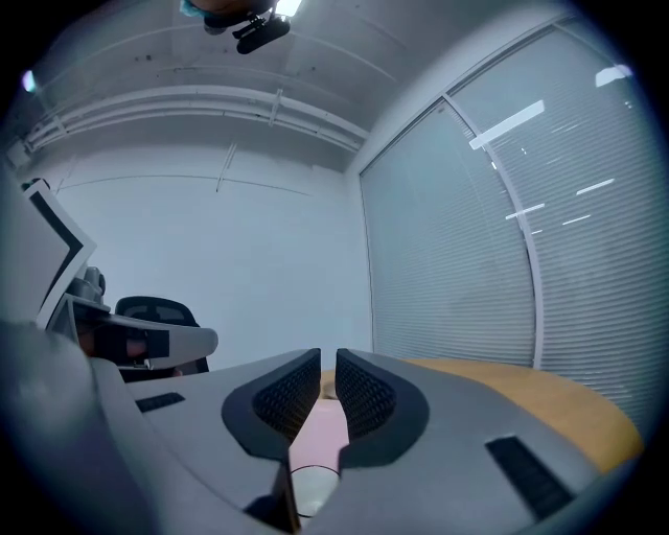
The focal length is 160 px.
**Question:** Could you check which is nearer to the camera, the spot at pixel (461, 338) or the spot at pixel (212, 192)? Answer in a sentence.
**Answer:** When the spot at pixel (461, 338) and the spot at pixel (212, 192) are compared by distance to the camera, the closer is the spot at pixel (461, 338).

**Question:** Which is further off, the spot at pixel (327, 288) or the spot at pixel (270, 318)? Answer in a sentence.
**Answer:** Ranking the spot at pixel (327, 288) and the spot at pixel (270, 318) by depth, the farther comes out as the spot at pixel (327, 288).

**Question:** Looking at this photo, what's the depth of the spot at pixel (218, 241)? Answer in a sentence.
**Answer:** The camera depth at the spot at pixel (218, 241) is 39.7 in.

**Question:** Camera distance of the spot at pixel (419, 162)? Answer in a sentence.
**Answer:** From the viewpoint of this photo, the spot at pixel (419, 162) is 36.2 in away.

**Question:** What's the camera depth reading for the spot at pixel (429, 306)? Answer in a sentence.
**Answer:** The spot at pixel (429, 306) sits 34.2 in from the camera.

